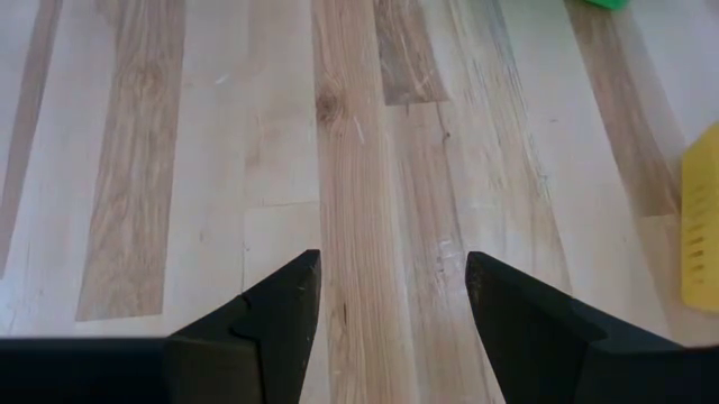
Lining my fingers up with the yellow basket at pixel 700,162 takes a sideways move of 16.9 centimeters right.
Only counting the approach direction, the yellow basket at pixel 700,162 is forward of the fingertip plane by 9.2 centimeters.
